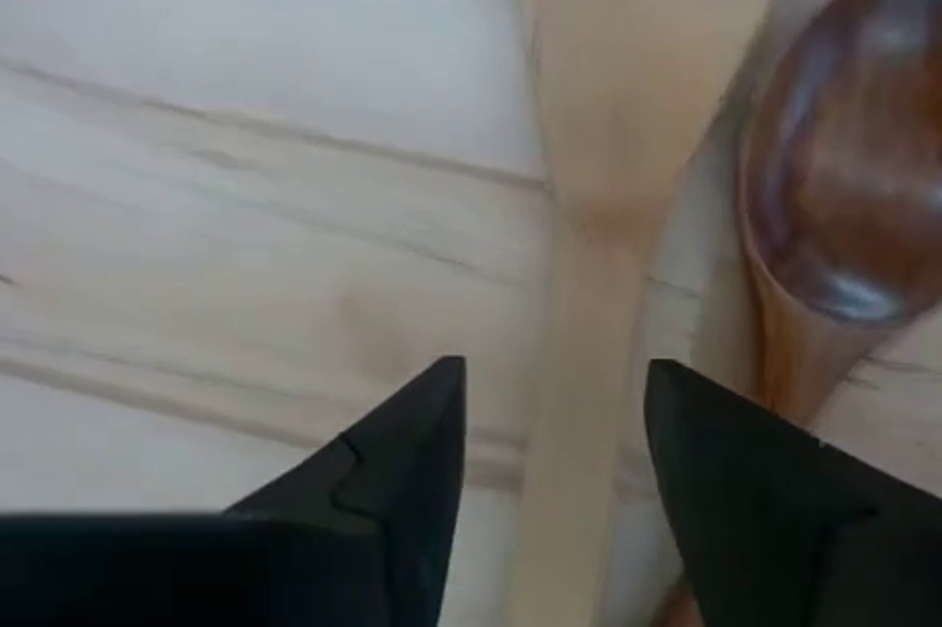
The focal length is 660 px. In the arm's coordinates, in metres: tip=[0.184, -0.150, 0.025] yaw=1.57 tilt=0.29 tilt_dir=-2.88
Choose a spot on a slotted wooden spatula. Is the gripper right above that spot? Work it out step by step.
Slotted wooden spatula: at (628, 89)
Spot straight below the gripper: (557, 339)
Offset right in the picture ≈ 0.015 m
Offset up in the picture ≈ 0.056 m
Picture right, in the arm's axes = (cos(yaw), sin(yaw)) = (cos(1.57), sin(1.57)) = (0.001, 1.000)
Picture up, in the arm's axes = (-sin(yaw), cos(yaw)) = (-1.000, 0.001)
Move = offset right × picture right + offset up × picture up = 0.015 × (0.001, 1.000) + 0.056 × (-1.000, 0.001) = (-0.056, 0.015) m
New position = tip + move = (0.184, -0.150) + (-0.056, 0.015) = (0.128, -0.135) m
Distance to move = √((-0.056)² + 0.015²) = 0.058 m
Lined up (within 0.02 m)? 0.058 ≥ 0.02, so no
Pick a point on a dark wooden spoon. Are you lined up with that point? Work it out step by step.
Dark wooden spoon: at (900, 130)
Spot straight below the gripper: (557, 339)
Offset right in the picture ≈ 0.064 m
Offset up in the picture ≈ 0.044 m
Picture right, in the arm's axes = (cos(yaw), sin(yaw)) = (cos(1.57), sin(1.57)) = (0.001, 1.000)
Picture up, in the arm's axes = (-sin(yaw), cos(yaw)) = (-1.000, 0.001)
Move = offset right × picture right + offset up × picture up = 0.064 × (0.001, 1.000) + 0.044 × (-1.000, 0.001) = (-0.044, 0.064) m
New position = tip + move = (0.184, -0.150) + (-0.044, 0.064) = (0.140, -0.086) m
Distance to move = √((-0.044)² + 0.064²) = 0.078 m
Lined up (within 0.02 m)? 0.078 ≥ 0.02, so no
